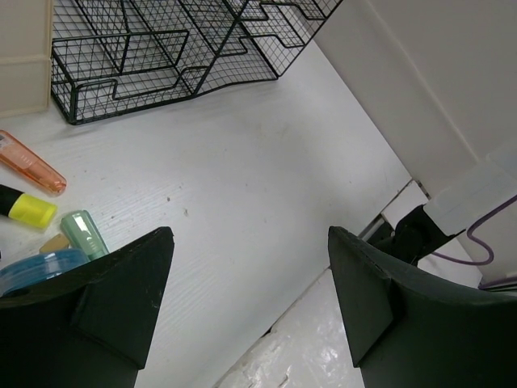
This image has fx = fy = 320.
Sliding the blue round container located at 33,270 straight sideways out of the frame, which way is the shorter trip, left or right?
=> left
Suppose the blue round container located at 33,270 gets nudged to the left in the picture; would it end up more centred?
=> no
